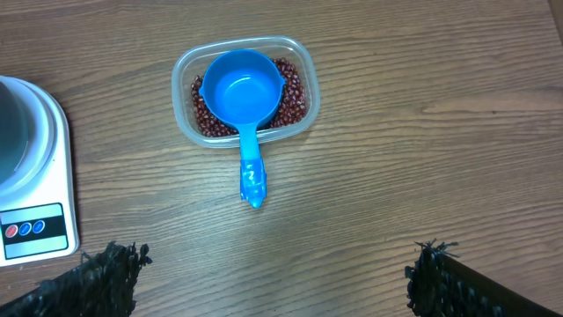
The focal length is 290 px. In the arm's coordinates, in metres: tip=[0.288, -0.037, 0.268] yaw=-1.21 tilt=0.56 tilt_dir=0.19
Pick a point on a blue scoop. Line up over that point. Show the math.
Blue scoop: pixel (241, 91)
Going straight down, the gripper lands at: (256, 211)
Gap right in the image ≈ -0.023 m
Gap up in the image ≈ 0.149 m
Image right, in the arm's axes = (cos(yaw), sin(yaw)) = (cos(-1.21), sin(-1.21)) = (0.353, -0.936)
Image up, in the arm's axes = (-sin(yaw), cos(yaw)) = (0.936, 0.353)
Move = gap right × image right + gap up × image up = -0.023 × (0.353, -0.936) + 0.149 × (0.936, 0.353) = (0.131, 0.074) m
New position = tip + move = (0.288, -0.037) + (0.131, 0.074) = (0.419, 0.037) m
Distance to move = √(0.131² + 0.074²) = 0.150 m
Lined up before moving (within 0.02 m)? 0.150 ≥ 0.02, so no
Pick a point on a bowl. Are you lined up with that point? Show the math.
Bowl: pixel (278, 47)
Going straight down, the gripper lands at: (256, 211)
Gap right in the image ≈ 0.020 m
Gap up in the image ≈ 0.194 m
Image right, in the arm's axes = (cos(yaw), sin(yaw)) = (cos(-1.21), sin(-1.21)) = (0.353, -0.936)
Image up, in the arm's axes = (-sin(yaw), cos(yaw)) = (0.936, 0.353)
Move = gap right × image right + gap up × image up = 0.020 × (0.353, -0.936) + 0.194 × (0.936, 0.353) = (0.189, 0.050) m
New position = tip + move = (0.288, -0.037) + (0.189, 0.050) = (0.477, 0.013) m
Distance to move = √(0.189² + 0.050²) = 0.196 m
Lined up (within 0.02 m)? 0.196 ≥ 0.02, so no
